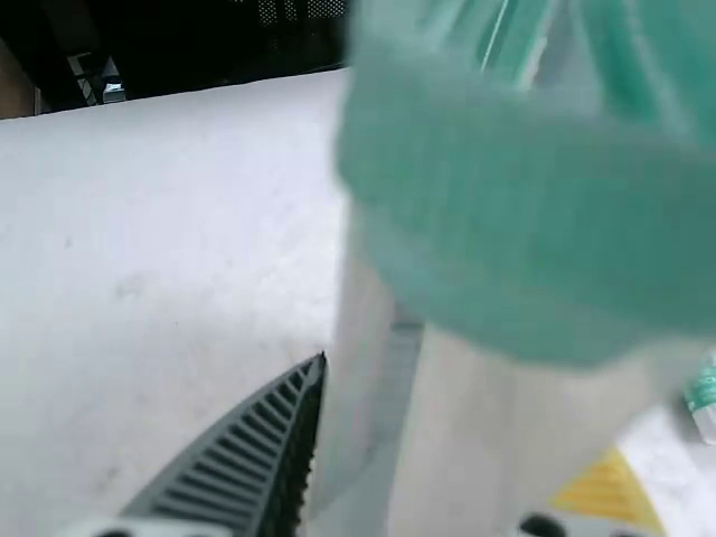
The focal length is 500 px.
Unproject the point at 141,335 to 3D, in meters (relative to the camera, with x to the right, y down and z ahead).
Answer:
(-0.119, 0.035, 0.280)

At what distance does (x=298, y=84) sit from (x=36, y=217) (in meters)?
0.238

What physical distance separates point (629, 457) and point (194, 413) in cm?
20.6

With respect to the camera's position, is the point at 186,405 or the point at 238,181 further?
the point at 238,181

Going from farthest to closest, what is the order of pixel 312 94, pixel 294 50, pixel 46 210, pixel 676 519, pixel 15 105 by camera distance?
pixel 15 105 > pixel 294 50 > pixel 312 94 > pixel 46 210 > pixel 676 519

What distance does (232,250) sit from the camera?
322mm

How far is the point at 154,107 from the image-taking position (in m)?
0.433

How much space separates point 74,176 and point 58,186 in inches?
0.52

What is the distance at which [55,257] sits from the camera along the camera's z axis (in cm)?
31.9

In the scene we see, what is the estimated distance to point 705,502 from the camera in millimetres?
218

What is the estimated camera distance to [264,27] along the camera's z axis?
54.8cm

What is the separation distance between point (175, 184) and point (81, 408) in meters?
0.173

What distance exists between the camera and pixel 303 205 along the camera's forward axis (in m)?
0.349

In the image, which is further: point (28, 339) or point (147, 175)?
point (147, 175)

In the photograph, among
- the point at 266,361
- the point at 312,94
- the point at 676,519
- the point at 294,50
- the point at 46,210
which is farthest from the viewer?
the point at 294,50

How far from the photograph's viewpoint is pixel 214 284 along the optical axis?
303mm

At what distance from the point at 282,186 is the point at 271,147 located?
0.159ft

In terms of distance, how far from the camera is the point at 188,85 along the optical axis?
1.951 feet

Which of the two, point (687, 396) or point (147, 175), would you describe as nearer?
point (687, 396)

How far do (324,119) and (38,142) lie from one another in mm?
227

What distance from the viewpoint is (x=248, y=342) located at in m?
0.275

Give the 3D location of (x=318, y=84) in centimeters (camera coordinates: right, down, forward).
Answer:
(-3.5, -16.7, 45.4)

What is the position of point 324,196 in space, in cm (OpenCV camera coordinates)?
(-2.3, -5.2, 35.4)
